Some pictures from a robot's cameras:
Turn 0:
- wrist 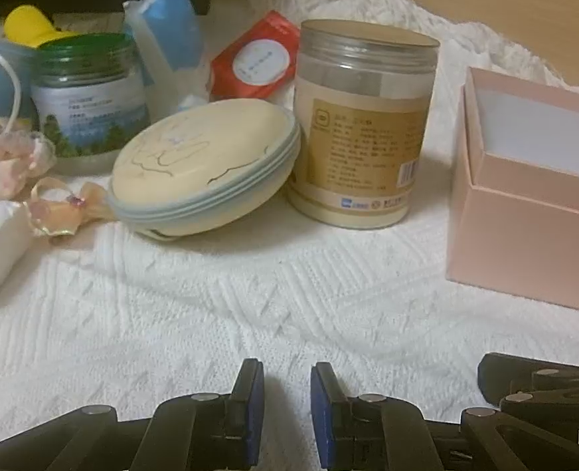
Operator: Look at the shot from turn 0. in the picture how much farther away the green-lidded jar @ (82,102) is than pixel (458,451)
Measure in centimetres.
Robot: Approximately 18.7 centimetres
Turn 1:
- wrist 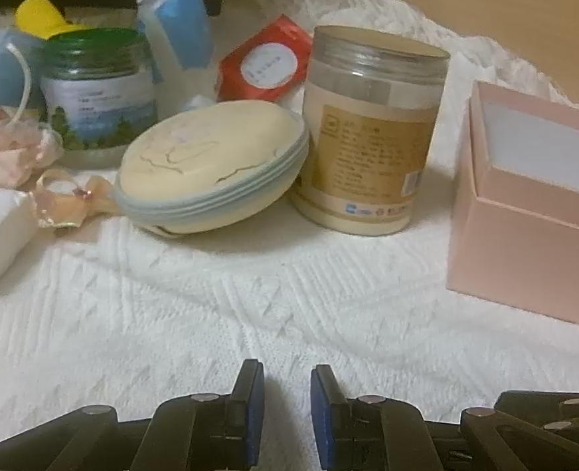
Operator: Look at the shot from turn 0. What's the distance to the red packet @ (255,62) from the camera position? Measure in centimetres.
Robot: Approximately 44.1 centimetres
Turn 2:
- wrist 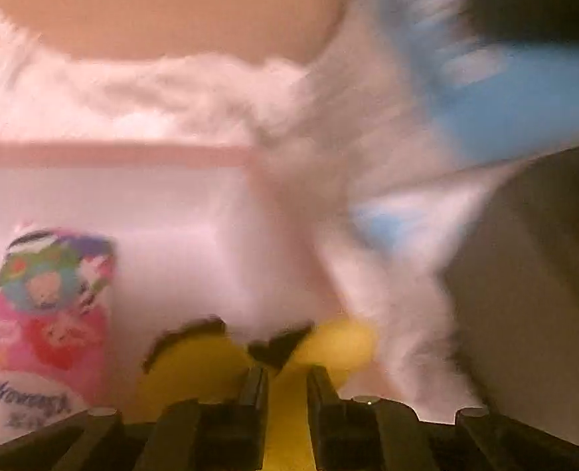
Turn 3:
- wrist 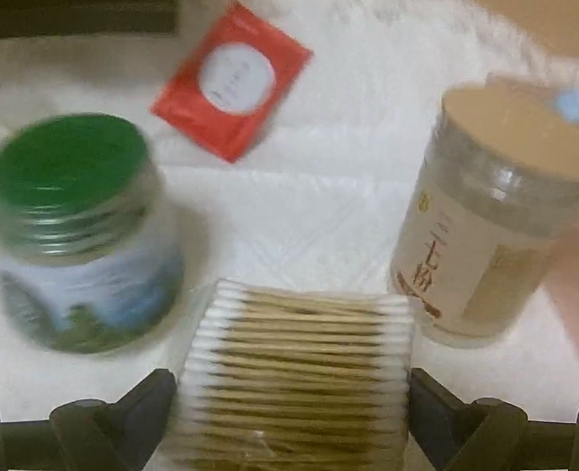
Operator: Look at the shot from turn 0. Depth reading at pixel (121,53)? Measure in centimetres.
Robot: Approximately 28.6 centimetres
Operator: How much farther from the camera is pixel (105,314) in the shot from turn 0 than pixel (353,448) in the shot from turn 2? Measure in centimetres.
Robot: 8.6 centimetres
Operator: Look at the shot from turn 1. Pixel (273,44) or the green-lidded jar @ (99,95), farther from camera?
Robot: Pixel (273,44)
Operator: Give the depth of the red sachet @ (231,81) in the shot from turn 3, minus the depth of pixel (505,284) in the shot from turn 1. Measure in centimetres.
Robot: 11.2 centimetres
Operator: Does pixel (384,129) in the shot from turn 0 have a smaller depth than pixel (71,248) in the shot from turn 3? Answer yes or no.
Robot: No
